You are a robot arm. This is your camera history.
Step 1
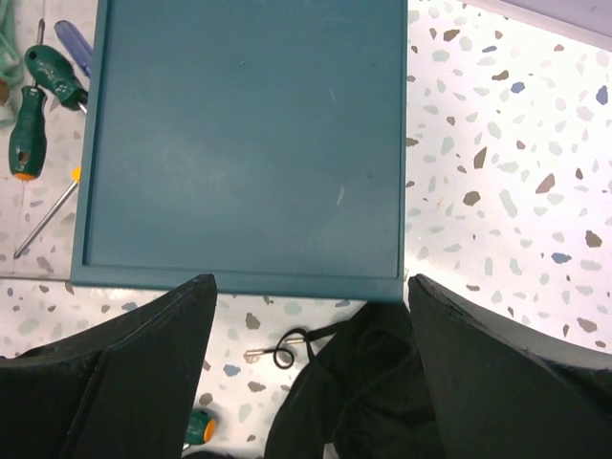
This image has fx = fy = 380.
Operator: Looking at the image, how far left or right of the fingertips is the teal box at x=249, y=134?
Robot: The side offset from the fingertips to the teal box at x=249, y=134 works out to 1.7 inches to the left.
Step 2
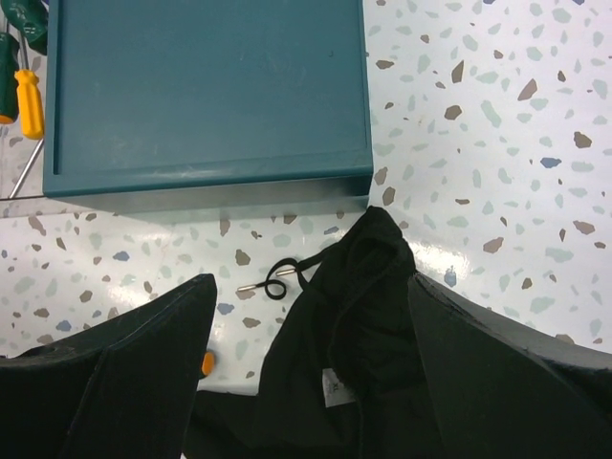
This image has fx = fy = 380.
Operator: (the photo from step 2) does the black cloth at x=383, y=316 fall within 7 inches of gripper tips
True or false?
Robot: False
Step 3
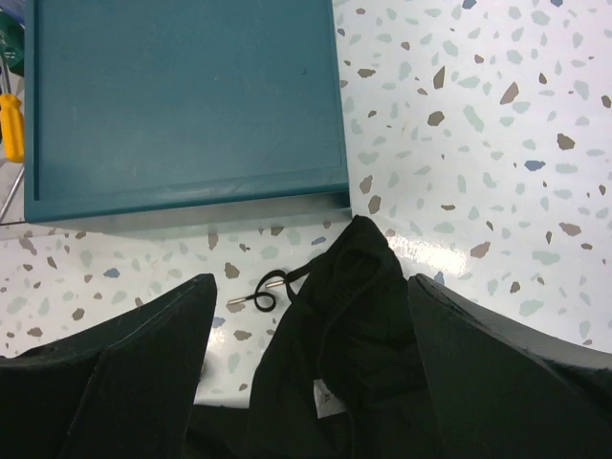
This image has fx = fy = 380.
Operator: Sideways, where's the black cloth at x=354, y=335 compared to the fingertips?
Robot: The left/right gap between the gripper fingers and the black cloth at x=354, y=335 measures 1.5 inches to the right.
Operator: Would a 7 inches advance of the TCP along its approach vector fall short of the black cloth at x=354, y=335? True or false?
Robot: False
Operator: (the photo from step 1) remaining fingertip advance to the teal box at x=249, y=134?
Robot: The approach depth from the fingertips to the teal box at x=249, y=134 is about 5.6 inches.
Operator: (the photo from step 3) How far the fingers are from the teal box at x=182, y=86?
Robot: The straight-line distance between the gripper tips and the teal box at x=182, y=86 is 7.4 inches.
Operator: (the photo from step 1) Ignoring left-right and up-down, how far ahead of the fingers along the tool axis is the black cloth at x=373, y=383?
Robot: Looking down the gripper's axis, the fingertips are behind the black cloth at x=373, y=383 by 1.1 inches.
